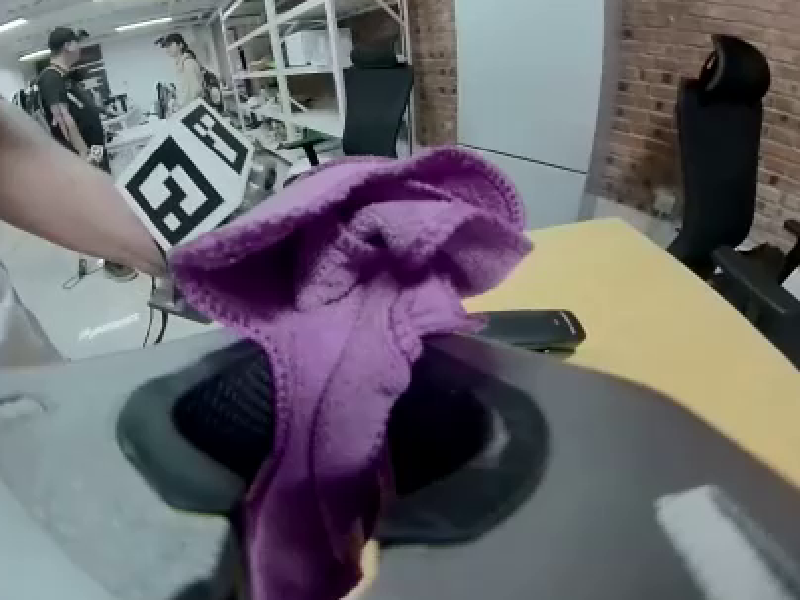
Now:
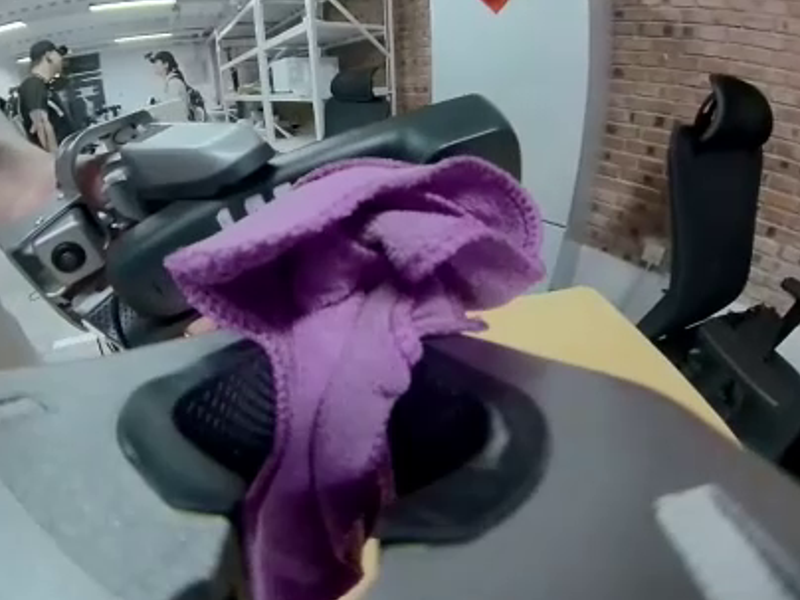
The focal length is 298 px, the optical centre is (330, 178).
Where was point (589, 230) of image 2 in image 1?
[604, 183]
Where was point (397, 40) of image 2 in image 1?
[410, 8]
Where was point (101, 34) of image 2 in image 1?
[102, 24]
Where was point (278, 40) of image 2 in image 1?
[290, 15]
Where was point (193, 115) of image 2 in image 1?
[208, 95]
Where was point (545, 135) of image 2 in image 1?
[564, 95]
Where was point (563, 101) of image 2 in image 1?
[581, 61]
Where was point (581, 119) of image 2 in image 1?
[598, 76]
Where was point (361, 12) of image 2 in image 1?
out of view
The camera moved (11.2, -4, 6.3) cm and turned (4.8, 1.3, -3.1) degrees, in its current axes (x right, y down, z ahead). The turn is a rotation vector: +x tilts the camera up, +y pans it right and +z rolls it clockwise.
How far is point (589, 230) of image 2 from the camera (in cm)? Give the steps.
Match in image 1: (604, 183)
Lens distortion: too large to triangulate
Estimated depth ~ 110.0 cm
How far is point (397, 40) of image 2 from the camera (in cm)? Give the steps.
Match in image 1: (410, 8)
Lens distortion: too large to triangulate
Estimated depth ~ 190.7 cm
